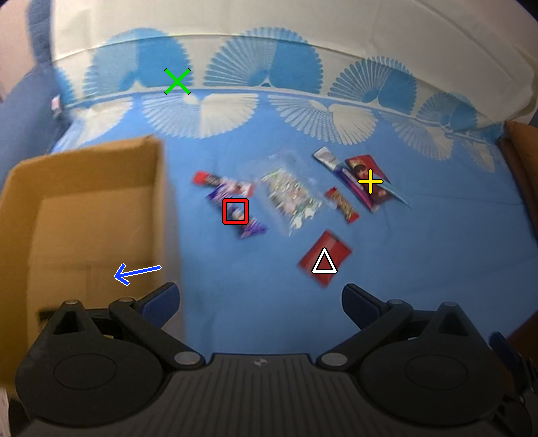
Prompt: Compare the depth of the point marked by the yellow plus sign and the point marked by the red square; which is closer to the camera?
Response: The point marked by the red square

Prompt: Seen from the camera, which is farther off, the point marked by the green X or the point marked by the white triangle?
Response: The point marked by the green X

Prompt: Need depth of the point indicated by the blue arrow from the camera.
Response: Roughly 293mm

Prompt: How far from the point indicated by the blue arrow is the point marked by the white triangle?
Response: Roughly 299mm

